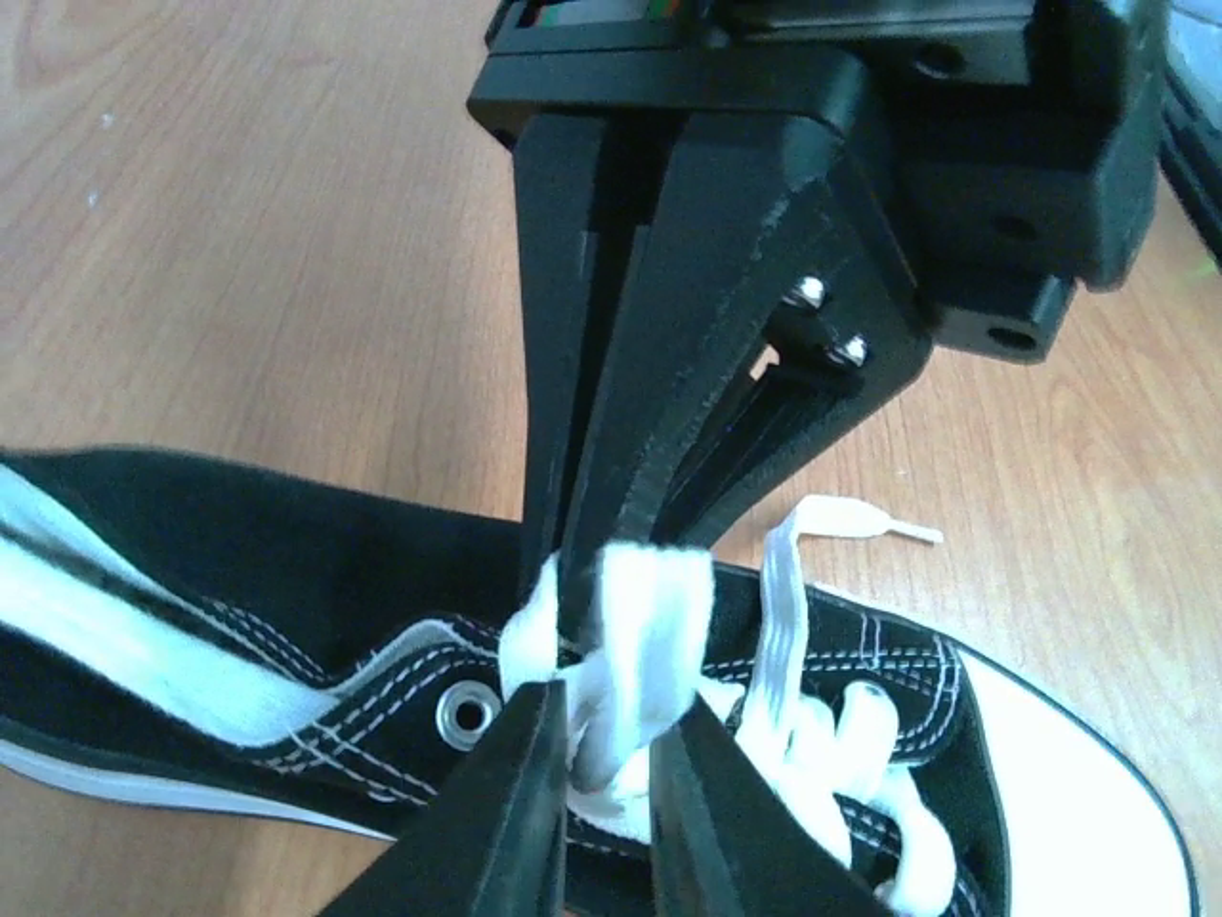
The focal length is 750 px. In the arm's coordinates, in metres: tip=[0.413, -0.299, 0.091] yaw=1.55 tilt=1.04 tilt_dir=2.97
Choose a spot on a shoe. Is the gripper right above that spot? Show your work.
Shoe: pixel (231, 639)
Spot straight below the gripper: (588, 752)
Offset right in the picture ≈ -0.056 m
Offset up in the picture ≈ 0.020 m
Picture right, in the arm's axes = (cos(yaw), sin(yaw)) = (cos(1.55), sin(1.55)) = (0.021, 1.000)
Picture up, in the arm's axes = (-sin(yaw), cos(yaw)) = (-1.000, 0.021)
Move = offset right × picture right + offset up × picture up = -0.056 × (0.021, 1.000) + 0.020 × (-1.000, 0.021) = (-0.021, -0.056) m
Target = tip + move = (0.413, -0.299) + (-0.021, -0.056) = (0.392, -0.355) m
Distance to move = √((-0.021)² + (-0.056)²) = 0.060 m
Lined up (within 0.02 m)? 0.060 ≥ 0.02, so no
